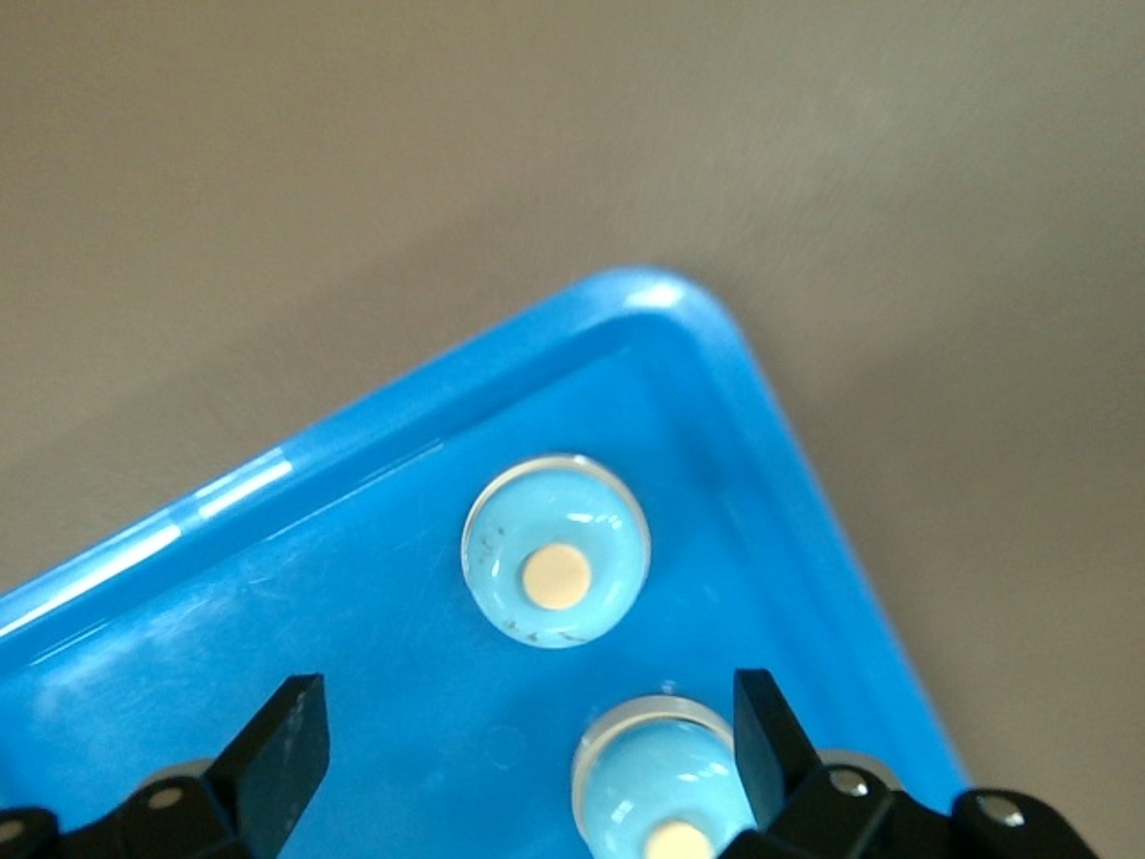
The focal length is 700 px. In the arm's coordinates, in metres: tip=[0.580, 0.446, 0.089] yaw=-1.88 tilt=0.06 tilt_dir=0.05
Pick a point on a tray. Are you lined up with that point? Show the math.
Tray: at (267, 593)
Spot straight below the gripper: (543, 618)
Error right in the picture ≈ -0.102 m
Error up in the picture ≈ -0.001 m
Picture right, in the arm's axes = (cos(yaw), sin(yaw)) = (cos(-1.88), sin(-1.88)) = (-0.304, -0.953)
Picture up, in the arm's axes = (-sin(yaw), cos(yaw)) = (0.953, -0.304)
Move = error right × picture right + error up × picture up = -0.102 × (-0.304, -0.953) + (-0.001) × (0.953, -0.304) = (0.030, 0.098) m
Target = tip + move = (0.580, 0.446) + (0.030, 0.098) = (0.610, 0.544) m
Length of the move = √(0.030² + 0.098²) = 0.102 m
Lined up (within 0.02 m)? 0.102 ≥ 0.02, so no
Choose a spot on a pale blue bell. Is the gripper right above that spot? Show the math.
Pale blue bell: at (553, 573)
Spot straight below the gripper: (543, 618)
Error right in the picture ≈ 0.003 m
Error up in the picture ≈ 0.015 m
Picture right, in the arm's axes = (cos(yaw), sin(yaw)) = (cos(-1.88), sin(-1.88)) = (-0.304, -0.953)
Picture up, in the arm's axes = (-sin(yaw), cos(yaw)) = (0.953, -0.304)
Move = error right × picture right + error up × picture up = 0.003 × (-0.304, -0.953) + 0.015 × (0.953, -0.304) = (0.013, -0.007) m
Target = tip + move = (0.580, 0.446) + (0.013, -0.007) = (0.593, 0.439) m
Length of the move = √(0.013² + (-0.007)²) = 0.015 m
Lined up (within 0.02 m)? 0.015 < 0.02, so yes
